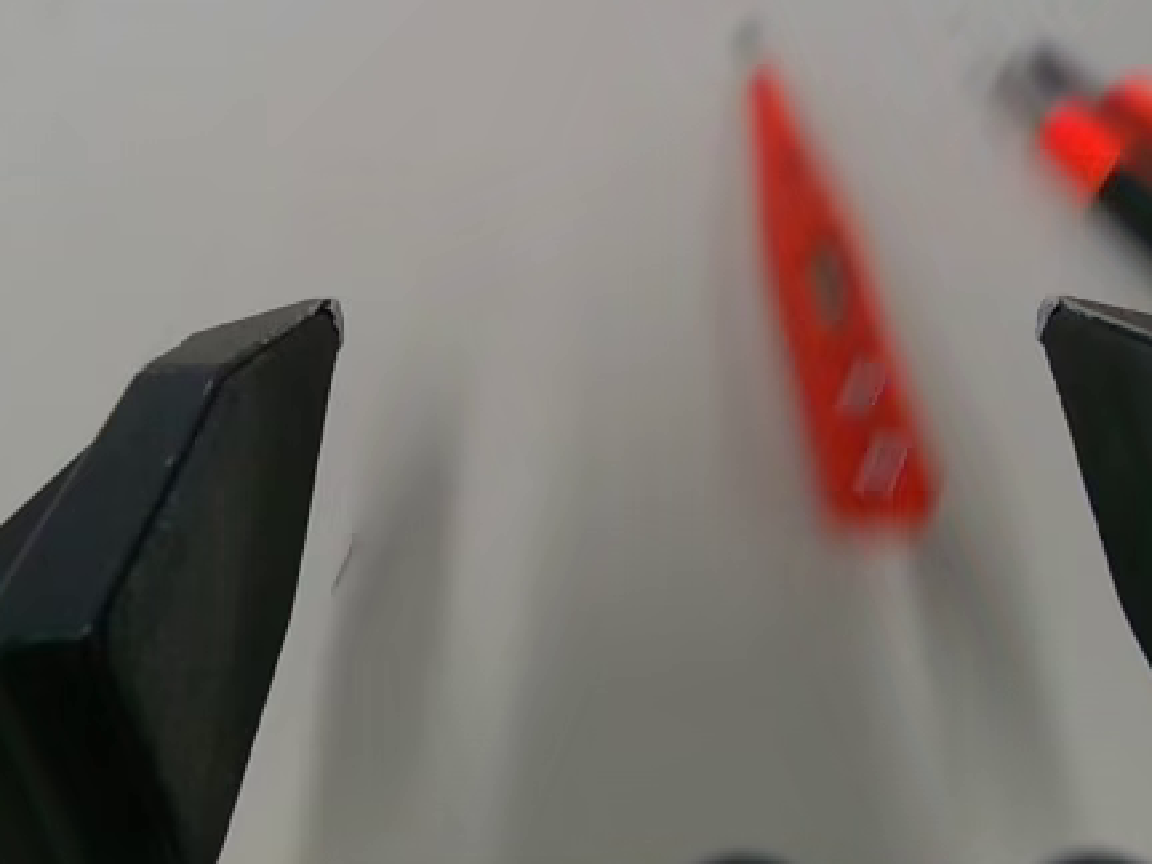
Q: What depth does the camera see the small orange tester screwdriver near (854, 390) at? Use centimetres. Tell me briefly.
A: It's about 16.3 cm away.
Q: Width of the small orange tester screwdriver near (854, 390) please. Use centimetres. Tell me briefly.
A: 1.6 cm wide.
